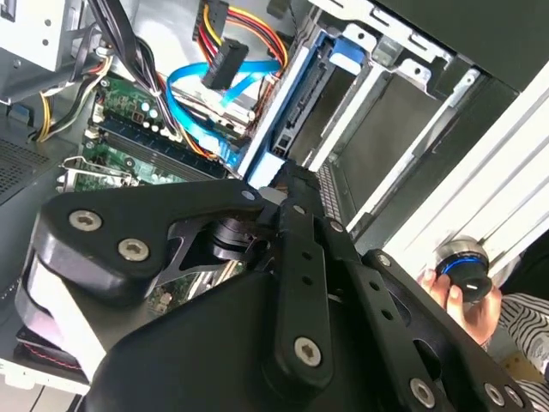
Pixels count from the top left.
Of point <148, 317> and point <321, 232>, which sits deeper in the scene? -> Point <321, 232> is farther.
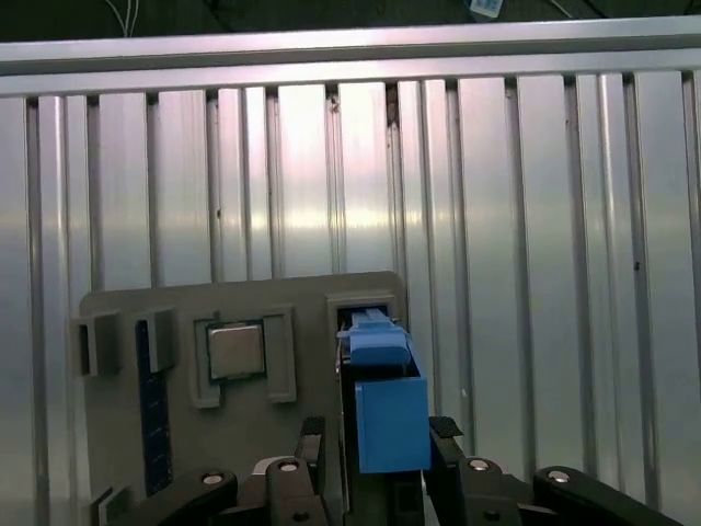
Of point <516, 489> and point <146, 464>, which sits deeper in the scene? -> Point <146, 464> is farther.
